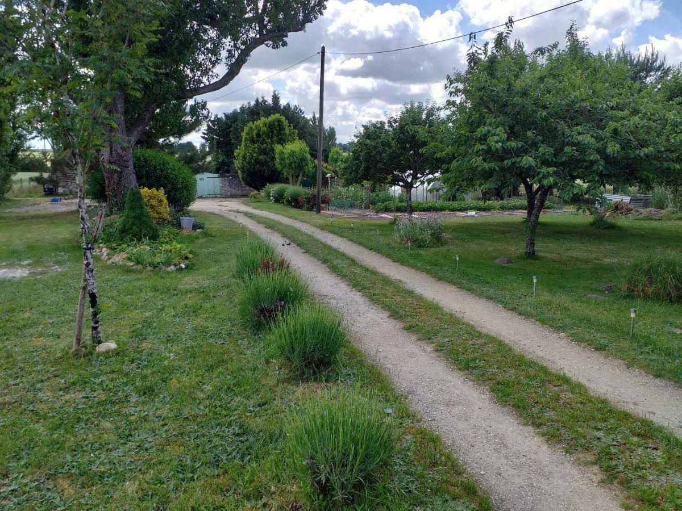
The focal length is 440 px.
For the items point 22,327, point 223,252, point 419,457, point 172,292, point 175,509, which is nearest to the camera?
point 175,509

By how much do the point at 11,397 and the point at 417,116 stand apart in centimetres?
1338

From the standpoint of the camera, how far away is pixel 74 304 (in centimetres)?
704

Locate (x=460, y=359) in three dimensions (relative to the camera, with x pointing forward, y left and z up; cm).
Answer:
(496, -134, -117)

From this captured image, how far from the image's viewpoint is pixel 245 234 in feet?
47.2

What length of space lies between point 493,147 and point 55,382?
7366mm

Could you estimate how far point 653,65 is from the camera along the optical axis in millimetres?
30641

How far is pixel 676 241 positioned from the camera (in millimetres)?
13445

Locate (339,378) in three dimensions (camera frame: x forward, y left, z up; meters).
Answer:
(4.47, 0.02, -1.24)

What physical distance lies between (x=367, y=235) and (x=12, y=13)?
10.9 metres

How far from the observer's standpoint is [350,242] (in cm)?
1315

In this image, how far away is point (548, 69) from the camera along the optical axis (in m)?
9.25

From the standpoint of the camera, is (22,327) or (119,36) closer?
(119,36)

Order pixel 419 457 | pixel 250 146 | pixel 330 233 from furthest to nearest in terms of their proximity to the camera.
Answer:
pixel 250 146
pixel 330 233
pixel 419 457

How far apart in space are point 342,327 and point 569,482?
8.92ft

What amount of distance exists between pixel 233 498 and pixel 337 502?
0.67 m

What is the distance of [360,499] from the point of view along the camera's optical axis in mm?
2797

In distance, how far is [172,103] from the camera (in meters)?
15.5

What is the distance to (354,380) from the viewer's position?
174 inches

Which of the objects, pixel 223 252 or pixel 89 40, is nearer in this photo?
pixel 89 40

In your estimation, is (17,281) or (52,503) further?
(17,281)

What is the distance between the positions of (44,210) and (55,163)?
10852 mm

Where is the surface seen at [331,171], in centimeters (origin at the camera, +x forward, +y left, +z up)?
(3388, 76, 646)
